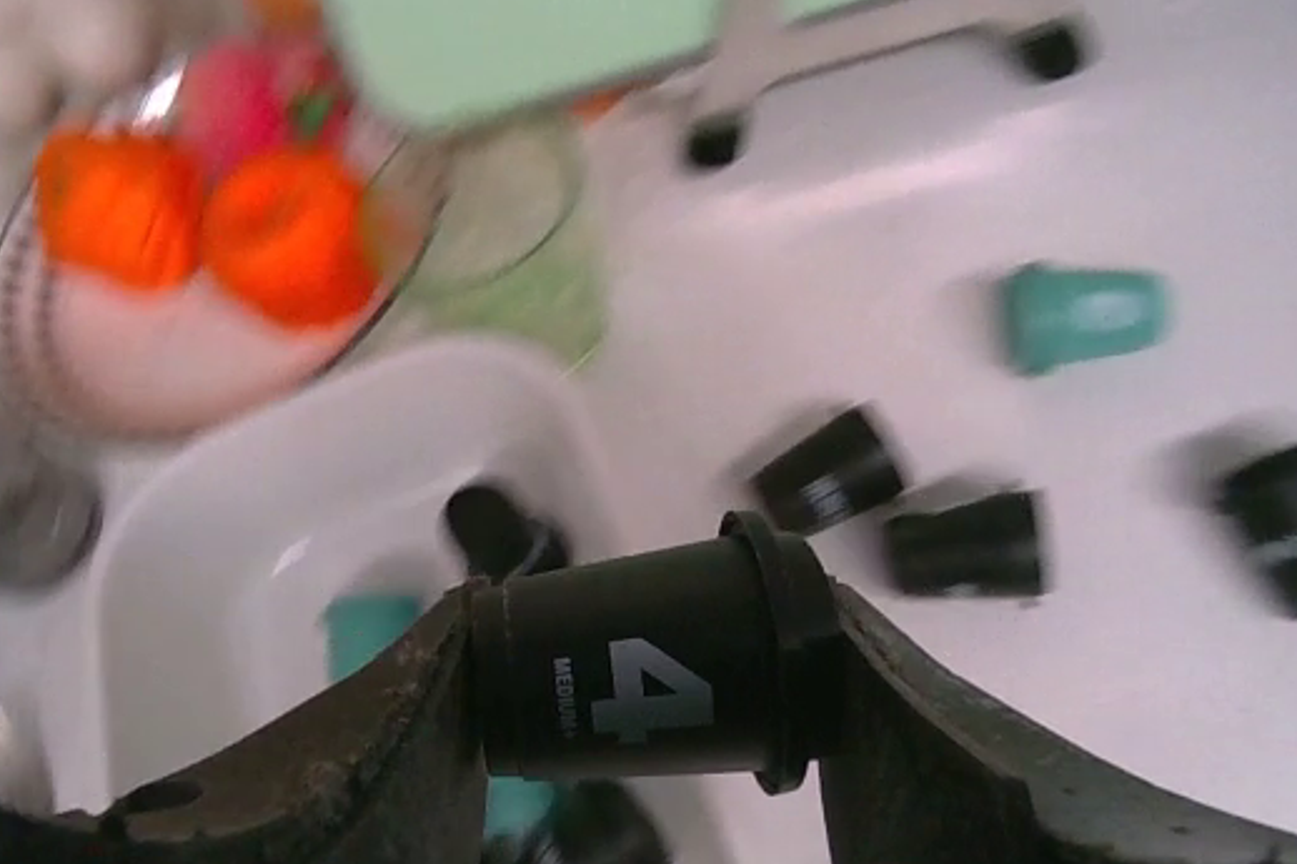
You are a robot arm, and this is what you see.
Suppose the gripper picks items starting from the bottom of the frame and working up. Which of the black coffee capsule at pixel (x=1290, y=507) or the green cup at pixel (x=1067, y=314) does it pick first?
the black coffee capsule

False or true: from the camera, it is false that the black coffee capsule at pixel (x=1290, y=507) is right of the green cup?
false

Suppose the gripper picks items starting from the bottom of the frame and working up. Which of the green cup or the black coffee capsule at pixel (x=1290, y=507) does it pick first?
the black coffee capsule

Suppose a straight sweep across the picture passes the green cup and then the black coffee capsule at pixel (x=1290, y=507). Does it end on the right or left side?
right

